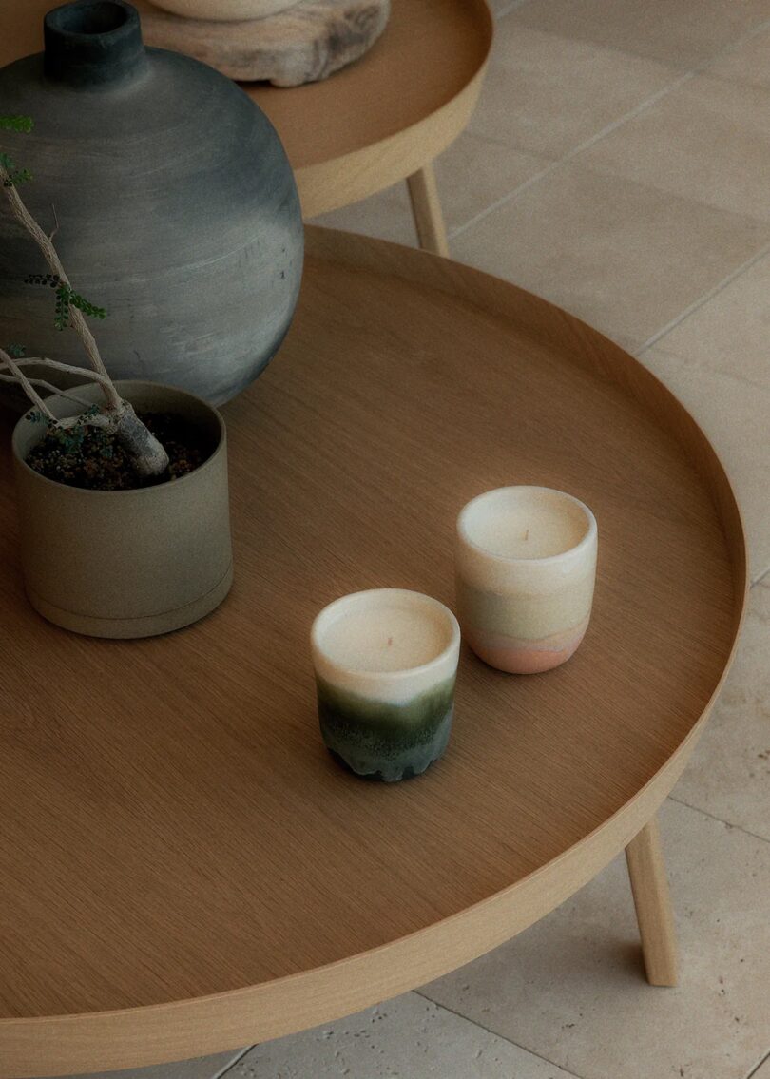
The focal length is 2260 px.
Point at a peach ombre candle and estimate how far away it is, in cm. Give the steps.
Pixel: (524, 575)
Edge pixels: (522, 672), (529, 487)
Span in pixels = √((529 - 522)² + (672 - 487)²) = 185 px
True span ≈ 11.0 cm
Depth = focal length · true span / span in pixels = 2260 · 11.0 / 185 = 134.4 cm
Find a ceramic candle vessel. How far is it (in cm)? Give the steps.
Pixel: (386, 681)
Edge pixels: (384, 588), (388, 780)
Span in pixels = √((388 - 384)² + (780 - 588)²) = 192 px
True span ≈ 10.7 cm
Depth = focal length · true span / span in pixels = 2260 · 10.7 / 192 = 125.9 cm
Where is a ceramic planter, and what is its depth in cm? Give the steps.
Pixel: (127, 533)
Edge pixels: (61, 624), (214, 410)
Span in pixels = √((214 - 61)² + (624 - 410)²) = 263 px
True span ≈ 15.7 cm
Depth = focal length · true span / span in pixels = 2260 · 15.7 / 263 = 134.9 cm
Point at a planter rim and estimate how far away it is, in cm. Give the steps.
Pixel: (131, 489)
Edge pixels: (13, 450), (224, 429)
Span in pixels = √((224 - 13)² + (450 - 429)²) = 212 px
True span ≈ 13.2 cm
Depth = focal length · true span / span in pixels = 2260 · 13.2 / 212 = 140.7 cm
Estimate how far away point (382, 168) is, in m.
1.924
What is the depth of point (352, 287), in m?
1.737
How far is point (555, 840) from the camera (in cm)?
125.2
